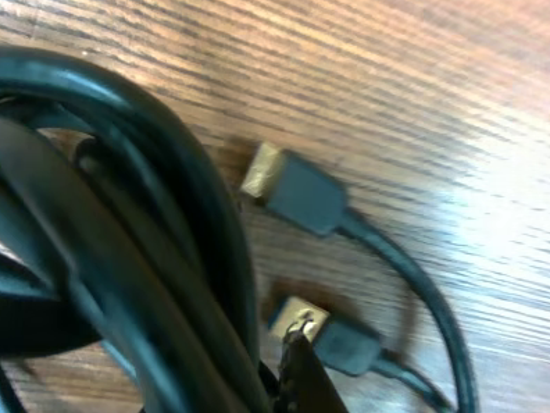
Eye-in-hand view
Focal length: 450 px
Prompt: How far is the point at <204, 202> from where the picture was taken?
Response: approximately 2.9in

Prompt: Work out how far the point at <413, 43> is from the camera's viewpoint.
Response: approximately 4.7in

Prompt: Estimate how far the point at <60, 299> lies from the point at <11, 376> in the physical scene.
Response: approximately 2.5in

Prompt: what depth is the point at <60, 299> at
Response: approximately 2.4in

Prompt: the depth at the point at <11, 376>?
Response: approximately 4.2in

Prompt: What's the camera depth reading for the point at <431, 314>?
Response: approximately 5.3in

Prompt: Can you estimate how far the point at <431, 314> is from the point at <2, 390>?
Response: approximately 4.5in

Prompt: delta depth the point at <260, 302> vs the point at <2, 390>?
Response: approximately 1.0in

